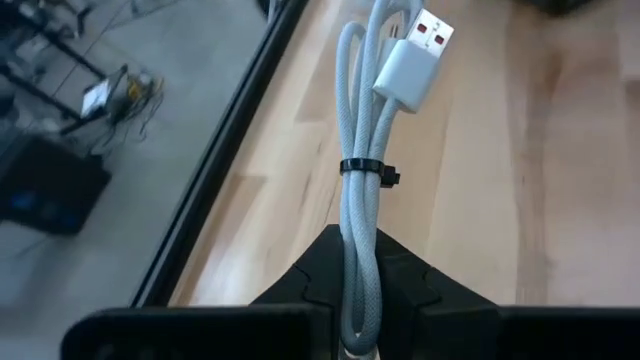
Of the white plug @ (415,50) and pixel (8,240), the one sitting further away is pixel (8,240).
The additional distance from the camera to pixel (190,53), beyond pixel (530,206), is 238.3 cm.
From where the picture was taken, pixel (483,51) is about 22.8 cm away.
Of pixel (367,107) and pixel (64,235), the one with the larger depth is pixel (64,235).
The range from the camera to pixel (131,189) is 198.8 cm.
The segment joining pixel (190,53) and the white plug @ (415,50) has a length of 286.2 cm.
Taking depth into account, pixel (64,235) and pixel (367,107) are 254.2 cm apart.
